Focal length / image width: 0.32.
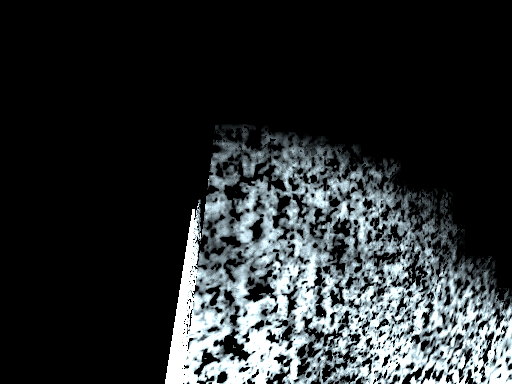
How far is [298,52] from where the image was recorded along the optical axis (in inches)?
22.89

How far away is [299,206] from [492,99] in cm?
120.8

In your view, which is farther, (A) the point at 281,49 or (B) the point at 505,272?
(B) the point at 505,272

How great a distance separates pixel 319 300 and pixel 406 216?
1.797 feet

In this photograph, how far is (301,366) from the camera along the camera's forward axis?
0.728 metres

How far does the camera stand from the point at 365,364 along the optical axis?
0.845 meters

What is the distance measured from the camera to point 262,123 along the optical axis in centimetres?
57.1

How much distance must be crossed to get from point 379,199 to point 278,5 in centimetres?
77.9

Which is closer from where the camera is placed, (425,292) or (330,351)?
(330,351)

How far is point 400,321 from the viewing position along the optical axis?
0.889 m

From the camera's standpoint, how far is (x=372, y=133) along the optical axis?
27.91 inches

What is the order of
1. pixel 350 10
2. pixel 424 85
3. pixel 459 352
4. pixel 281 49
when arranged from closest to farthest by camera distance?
pixel 281 49 < pixel 350 10 < pixel 424 85 < pixel 459 352

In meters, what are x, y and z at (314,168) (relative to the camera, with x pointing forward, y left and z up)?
(0.646, -0.210, 0.084)

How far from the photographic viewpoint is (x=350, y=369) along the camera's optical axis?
0.817m

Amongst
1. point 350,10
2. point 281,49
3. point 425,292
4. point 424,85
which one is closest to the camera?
point 281,49

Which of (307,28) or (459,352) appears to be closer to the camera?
(307,28)

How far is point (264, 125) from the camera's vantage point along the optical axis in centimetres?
57.4

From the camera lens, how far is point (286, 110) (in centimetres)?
59.0

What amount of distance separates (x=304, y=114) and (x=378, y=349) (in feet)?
3.704

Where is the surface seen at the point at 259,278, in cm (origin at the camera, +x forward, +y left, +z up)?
(62.7, -1.2, -30.1)

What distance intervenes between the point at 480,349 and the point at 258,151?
1.946m

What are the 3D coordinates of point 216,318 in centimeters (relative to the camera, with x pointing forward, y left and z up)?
(59.5, 13.1, -41.8)

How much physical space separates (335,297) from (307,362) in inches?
11.28
